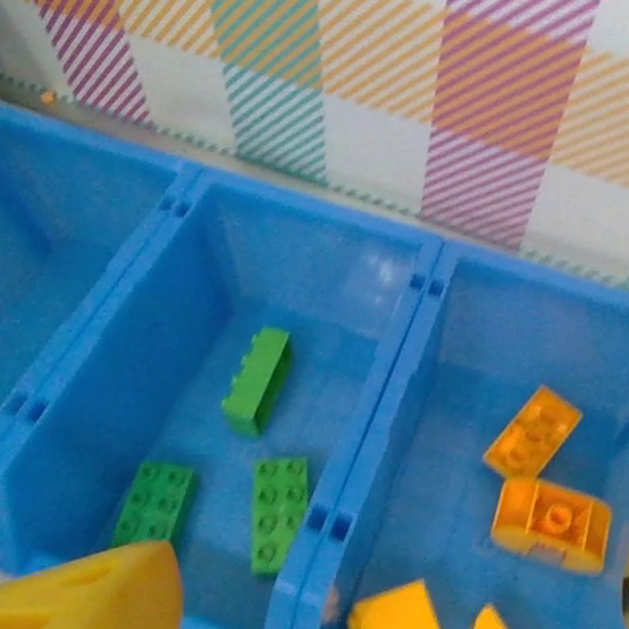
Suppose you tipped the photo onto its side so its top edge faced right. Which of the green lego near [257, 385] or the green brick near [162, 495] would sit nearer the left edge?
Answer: the green brick
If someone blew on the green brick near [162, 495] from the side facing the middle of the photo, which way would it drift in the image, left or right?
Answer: left
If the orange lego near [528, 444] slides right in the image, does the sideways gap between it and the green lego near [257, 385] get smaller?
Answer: no
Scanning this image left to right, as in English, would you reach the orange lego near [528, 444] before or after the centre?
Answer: after
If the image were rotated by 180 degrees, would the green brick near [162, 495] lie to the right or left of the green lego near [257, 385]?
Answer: right
